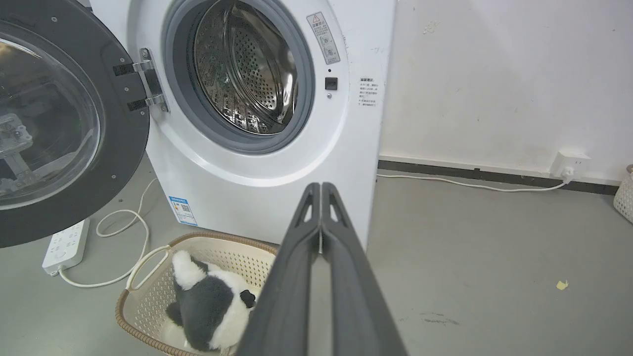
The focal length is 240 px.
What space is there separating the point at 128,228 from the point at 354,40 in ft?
3.02

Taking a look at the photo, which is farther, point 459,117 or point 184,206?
point 459,117

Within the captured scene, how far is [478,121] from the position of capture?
34.08 inches

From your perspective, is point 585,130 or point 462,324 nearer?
point 462,324

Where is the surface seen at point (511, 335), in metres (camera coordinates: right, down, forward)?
(0.424, 0.348, 0.500)

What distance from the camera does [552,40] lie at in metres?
0.69

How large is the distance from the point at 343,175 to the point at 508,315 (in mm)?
506

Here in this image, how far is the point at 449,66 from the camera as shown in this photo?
0.80 m

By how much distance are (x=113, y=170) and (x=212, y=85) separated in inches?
12.34

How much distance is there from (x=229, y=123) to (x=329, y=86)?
32.1 cm

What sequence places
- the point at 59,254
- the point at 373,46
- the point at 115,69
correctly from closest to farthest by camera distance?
the point at 373,46, the point at 115,69, the point at 59,254

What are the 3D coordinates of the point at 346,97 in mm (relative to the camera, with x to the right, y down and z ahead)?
(55, -140, 435)

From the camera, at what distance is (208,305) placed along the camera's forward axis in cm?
46.2

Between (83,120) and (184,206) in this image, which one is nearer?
(83,120)

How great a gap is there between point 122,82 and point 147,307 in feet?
1.54

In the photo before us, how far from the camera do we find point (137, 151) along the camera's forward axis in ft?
1.77

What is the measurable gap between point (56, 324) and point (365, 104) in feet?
2.87

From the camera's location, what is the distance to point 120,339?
1.691ft

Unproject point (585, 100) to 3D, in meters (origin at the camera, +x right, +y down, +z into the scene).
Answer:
(0.879, -0.243, 0.740)

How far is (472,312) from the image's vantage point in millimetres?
548

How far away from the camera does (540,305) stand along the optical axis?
21.54 inches

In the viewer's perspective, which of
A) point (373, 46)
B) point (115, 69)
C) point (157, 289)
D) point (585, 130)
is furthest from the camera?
point (585, 130)

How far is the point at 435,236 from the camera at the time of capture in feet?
2.46
